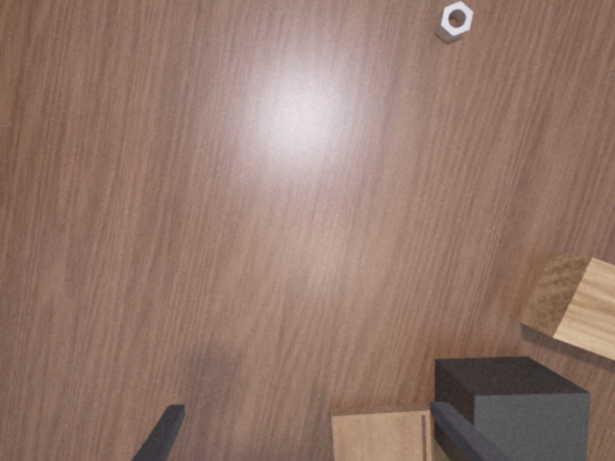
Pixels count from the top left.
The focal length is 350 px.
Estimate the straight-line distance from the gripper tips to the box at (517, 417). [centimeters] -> 20.0 cm
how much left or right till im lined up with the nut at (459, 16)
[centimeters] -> 12.1 cm to the right
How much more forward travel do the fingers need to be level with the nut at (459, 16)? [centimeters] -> 16.1 cm
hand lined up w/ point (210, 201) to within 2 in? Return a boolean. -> false
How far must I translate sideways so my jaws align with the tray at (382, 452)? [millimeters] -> 81 mm to the right
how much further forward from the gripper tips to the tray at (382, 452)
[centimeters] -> 17.3 cm
